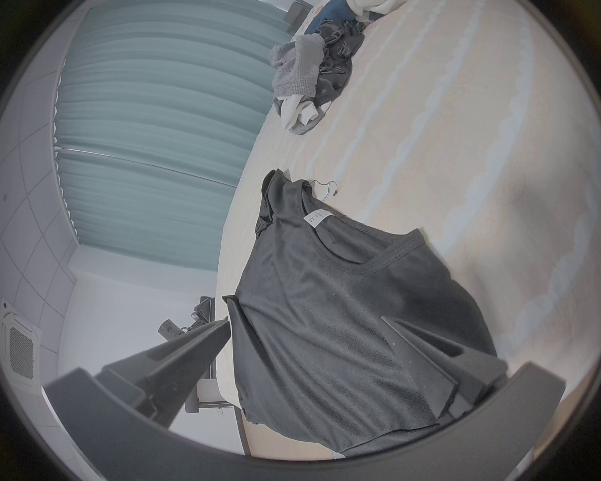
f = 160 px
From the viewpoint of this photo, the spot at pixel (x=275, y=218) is 32 centimeters away.
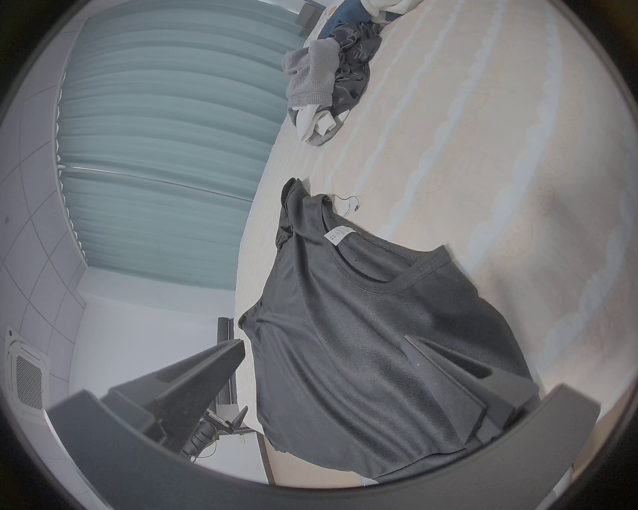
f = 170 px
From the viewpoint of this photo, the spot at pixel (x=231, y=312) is 239 centimeters away.
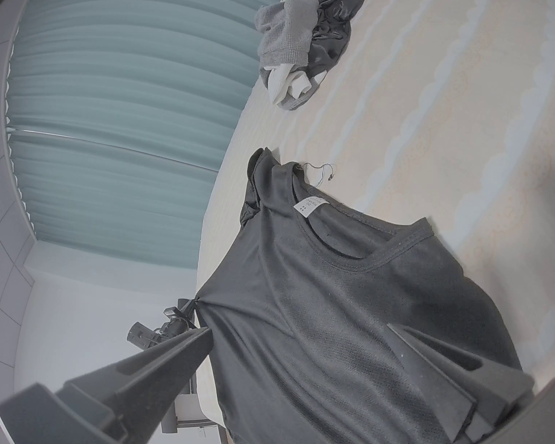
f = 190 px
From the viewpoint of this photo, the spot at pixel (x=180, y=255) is 240 centimeters away.
